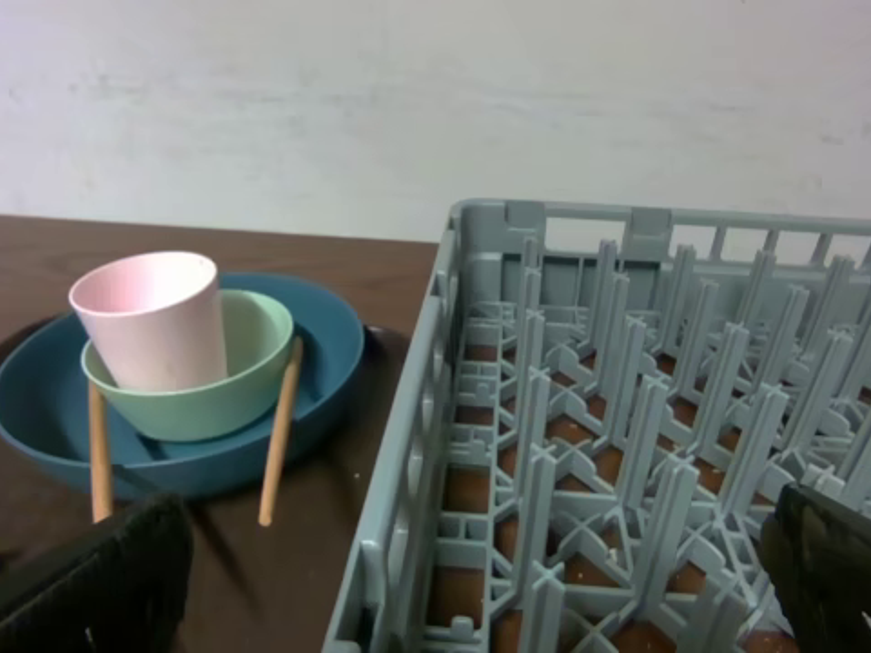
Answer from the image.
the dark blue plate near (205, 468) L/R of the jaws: Left.
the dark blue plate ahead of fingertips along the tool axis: 15.5 centimetres.
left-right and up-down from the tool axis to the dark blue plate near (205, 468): Left by 12.7 centimetres, down by 10.9 centimetres.
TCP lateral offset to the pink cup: Left by 16.7 centimetres.
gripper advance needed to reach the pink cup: 20.5 centimetres.
